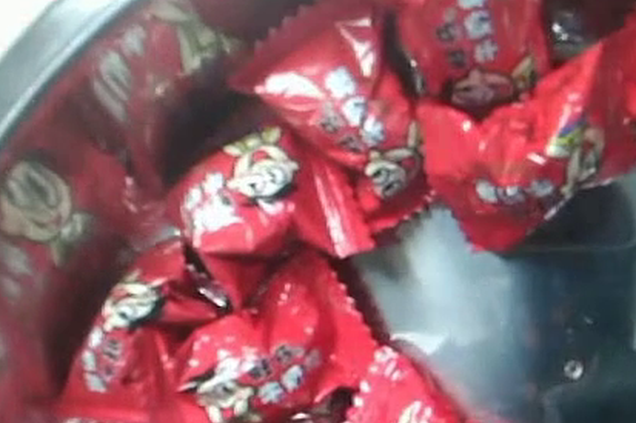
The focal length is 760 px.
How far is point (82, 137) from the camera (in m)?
0.128
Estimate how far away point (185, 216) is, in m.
0.130
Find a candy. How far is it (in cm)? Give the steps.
Position in the image: (471, 39)
Edges: (402, 45), (545, 45)
Size in pixels = 545 − 402 = 143 px
Actual size ≈ 2.2 cm
Depth = focal length × actual size ÷ size in pixels = 760 × 2.2 ÷ 143 = 11.7 cm
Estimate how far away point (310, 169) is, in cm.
12.9
